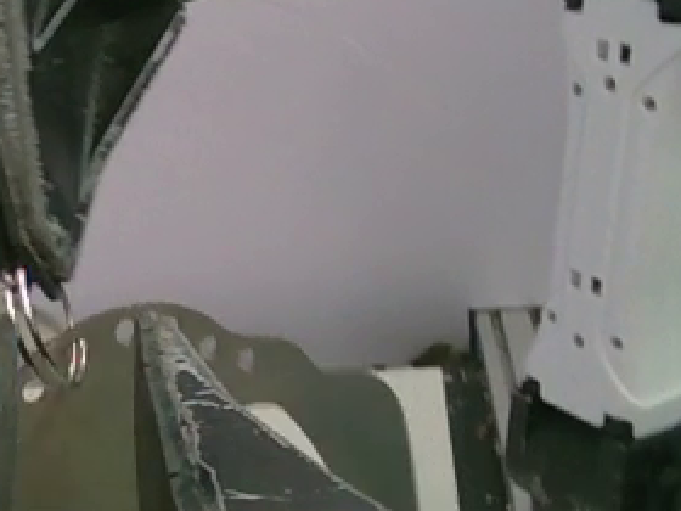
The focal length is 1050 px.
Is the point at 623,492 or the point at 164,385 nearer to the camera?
the point at 164,385

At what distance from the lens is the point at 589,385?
524 millimetres

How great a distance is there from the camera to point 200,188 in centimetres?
84.9

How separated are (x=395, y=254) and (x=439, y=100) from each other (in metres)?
0.133

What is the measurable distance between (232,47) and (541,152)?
0.799ft

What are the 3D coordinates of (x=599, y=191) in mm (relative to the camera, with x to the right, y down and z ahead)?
(108, -29, 491)

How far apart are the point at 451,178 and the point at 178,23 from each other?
2.123 ft

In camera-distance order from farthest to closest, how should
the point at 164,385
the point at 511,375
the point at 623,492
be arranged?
the point at 511,375, the point at 623,492, the point at 164,385

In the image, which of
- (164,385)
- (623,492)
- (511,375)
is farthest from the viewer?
(511,375)

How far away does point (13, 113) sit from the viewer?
0.496ft

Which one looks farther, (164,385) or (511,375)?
(511,375)

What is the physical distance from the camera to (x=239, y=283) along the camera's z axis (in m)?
0.889

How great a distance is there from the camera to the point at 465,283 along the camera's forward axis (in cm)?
88.9

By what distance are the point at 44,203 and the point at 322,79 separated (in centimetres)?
66.6

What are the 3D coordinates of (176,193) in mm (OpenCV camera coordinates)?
(-135, -50, 850)

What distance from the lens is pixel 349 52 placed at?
79.6cm

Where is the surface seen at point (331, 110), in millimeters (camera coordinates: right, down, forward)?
(-9, -111, 818)

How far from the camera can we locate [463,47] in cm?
79.7

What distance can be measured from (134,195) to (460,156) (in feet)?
0.844

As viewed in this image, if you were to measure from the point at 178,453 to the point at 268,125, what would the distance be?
2.423 ft

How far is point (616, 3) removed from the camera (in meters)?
0.460

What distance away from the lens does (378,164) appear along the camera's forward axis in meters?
0.839
